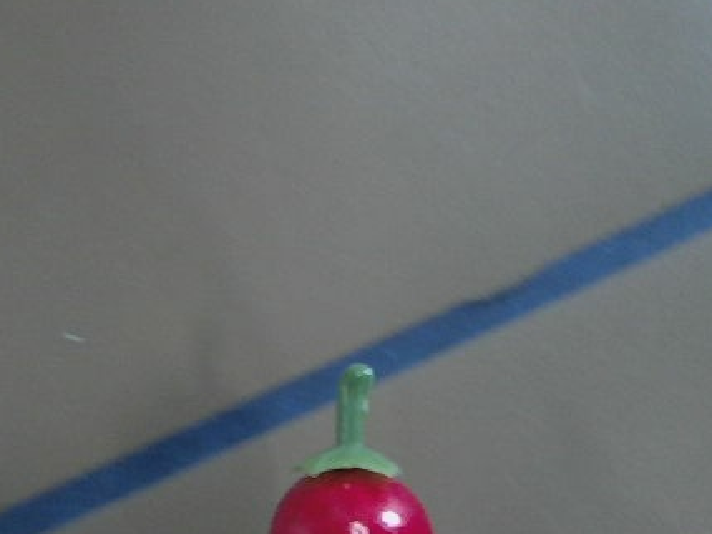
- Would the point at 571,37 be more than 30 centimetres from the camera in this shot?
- no
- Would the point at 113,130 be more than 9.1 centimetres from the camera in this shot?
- yes
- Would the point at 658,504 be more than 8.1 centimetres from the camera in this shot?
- yes
